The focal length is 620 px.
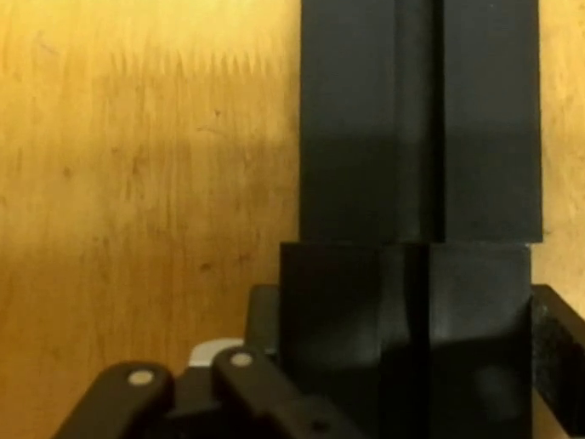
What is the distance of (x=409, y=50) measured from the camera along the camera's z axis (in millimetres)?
170

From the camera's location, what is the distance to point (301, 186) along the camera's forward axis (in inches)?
6.30

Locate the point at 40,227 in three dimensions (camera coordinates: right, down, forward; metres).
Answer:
(-0.071, 0.002, 0.176)

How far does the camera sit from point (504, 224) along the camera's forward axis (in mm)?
157

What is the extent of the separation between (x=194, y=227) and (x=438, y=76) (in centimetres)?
7.8

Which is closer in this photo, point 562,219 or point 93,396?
point 93,396

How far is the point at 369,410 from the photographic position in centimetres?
14.2

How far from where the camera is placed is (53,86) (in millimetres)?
179

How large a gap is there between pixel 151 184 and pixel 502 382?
0.106 meters

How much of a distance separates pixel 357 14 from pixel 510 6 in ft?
0.132

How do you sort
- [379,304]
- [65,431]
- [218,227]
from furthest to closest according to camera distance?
[218,227] → [379,304] → [65,431]

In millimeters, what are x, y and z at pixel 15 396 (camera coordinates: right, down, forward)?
(-77, 49, 171)

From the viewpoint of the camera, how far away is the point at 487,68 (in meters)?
0.163

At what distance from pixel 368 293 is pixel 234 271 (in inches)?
1.78

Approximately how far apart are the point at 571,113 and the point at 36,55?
154mm

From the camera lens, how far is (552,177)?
0.585 feet

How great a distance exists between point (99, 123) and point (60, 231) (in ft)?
0.107

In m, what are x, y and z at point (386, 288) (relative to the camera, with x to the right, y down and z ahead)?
(0.023, 0.017, 0.155)

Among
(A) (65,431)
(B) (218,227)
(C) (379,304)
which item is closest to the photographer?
(A) (65,431)

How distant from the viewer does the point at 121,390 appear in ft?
0.350

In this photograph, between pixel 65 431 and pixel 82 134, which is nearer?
pixel 65 431

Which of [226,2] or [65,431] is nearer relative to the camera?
[65,431]

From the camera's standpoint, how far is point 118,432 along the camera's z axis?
95 millimetres
